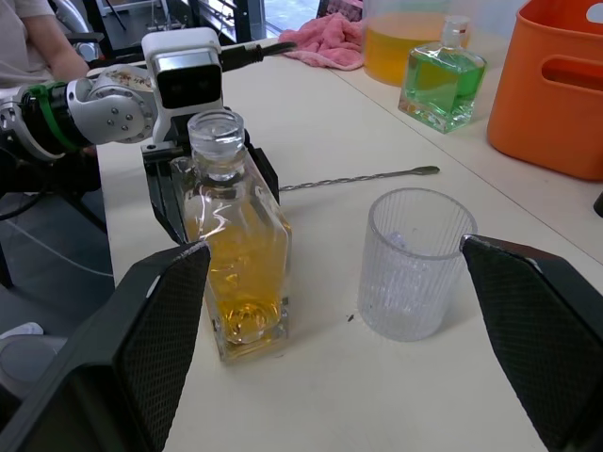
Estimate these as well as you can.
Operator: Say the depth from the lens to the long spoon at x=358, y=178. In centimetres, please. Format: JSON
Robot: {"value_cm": 41.9}
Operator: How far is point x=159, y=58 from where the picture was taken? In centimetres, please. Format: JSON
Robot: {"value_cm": 21.7}
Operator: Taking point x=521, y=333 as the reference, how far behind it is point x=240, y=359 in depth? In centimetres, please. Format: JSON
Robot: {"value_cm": 18.6}
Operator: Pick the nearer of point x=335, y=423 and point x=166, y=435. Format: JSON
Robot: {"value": "point x=166, y=435"}
